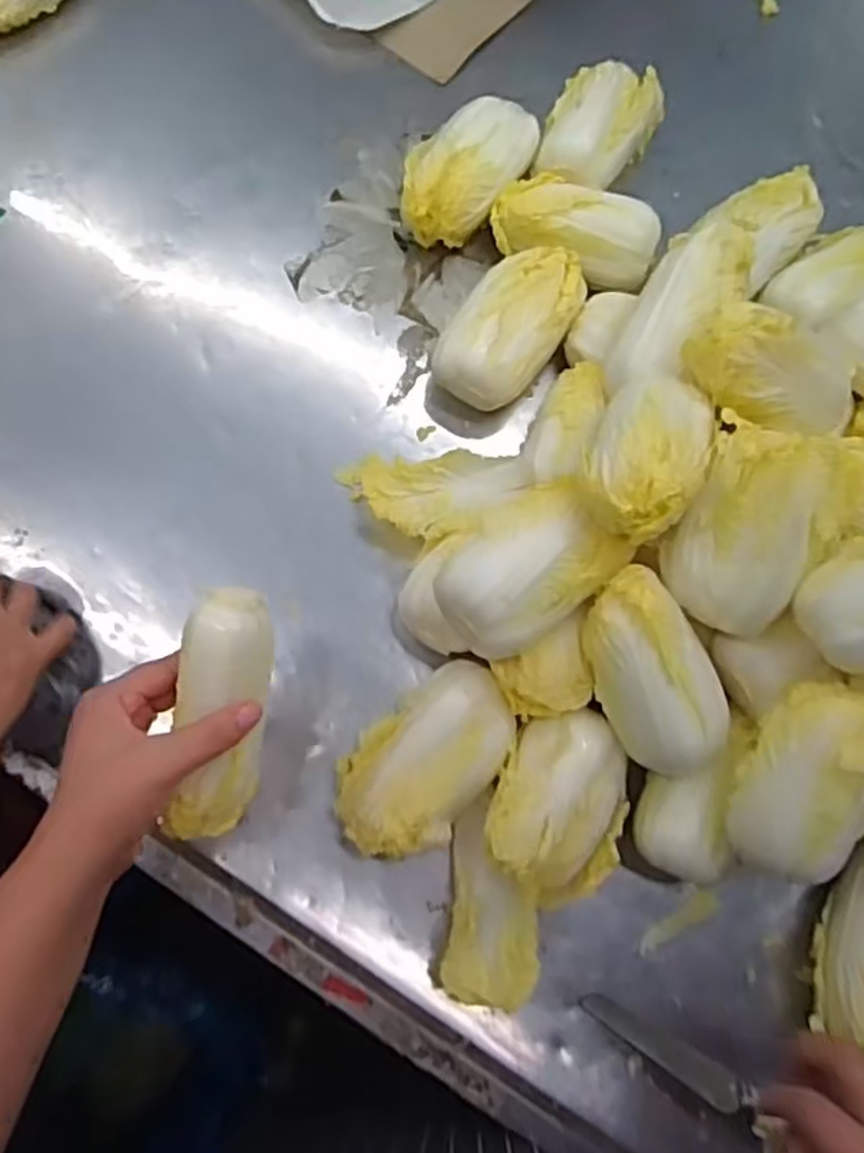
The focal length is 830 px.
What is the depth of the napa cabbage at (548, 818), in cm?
55.2
